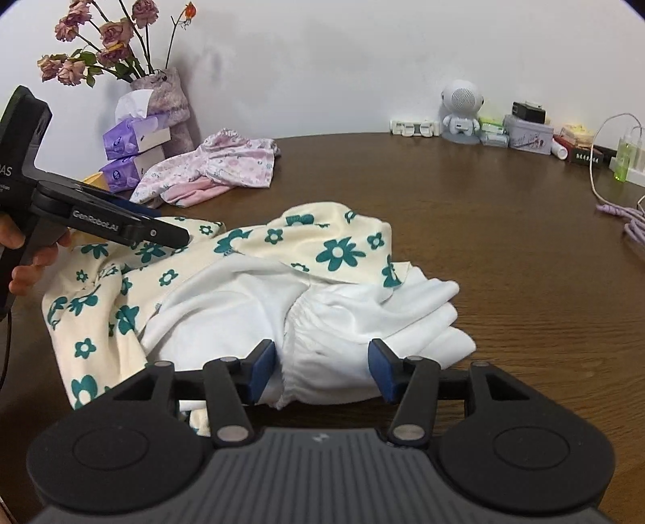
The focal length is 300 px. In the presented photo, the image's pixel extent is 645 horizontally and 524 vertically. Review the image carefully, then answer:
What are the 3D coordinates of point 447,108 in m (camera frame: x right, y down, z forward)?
(0.256, -0.339, 0.514)

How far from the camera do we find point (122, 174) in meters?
0.522

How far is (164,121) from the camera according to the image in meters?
0.530

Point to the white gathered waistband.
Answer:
(306, 327)

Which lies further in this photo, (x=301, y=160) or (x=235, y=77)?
(x=235, y=77)

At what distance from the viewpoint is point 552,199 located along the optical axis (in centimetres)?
32.5

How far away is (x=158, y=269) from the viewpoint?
188 millimetres

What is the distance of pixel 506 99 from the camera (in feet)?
1.604

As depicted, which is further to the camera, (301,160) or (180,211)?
(301,160)

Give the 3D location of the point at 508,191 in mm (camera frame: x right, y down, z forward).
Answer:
(258, -114, 350)

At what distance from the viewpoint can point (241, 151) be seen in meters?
0.431

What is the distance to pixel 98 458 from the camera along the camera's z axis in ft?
0.128

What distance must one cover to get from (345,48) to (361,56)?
3.8 cm

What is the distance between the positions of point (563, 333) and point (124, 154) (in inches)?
29.44

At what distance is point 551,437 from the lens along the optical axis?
0.045m

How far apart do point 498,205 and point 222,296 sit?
13.03 inches

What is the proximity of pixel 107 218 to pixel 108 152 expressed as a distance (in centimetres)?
52.5

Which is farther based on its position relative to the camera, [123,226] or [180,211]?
[180,211]
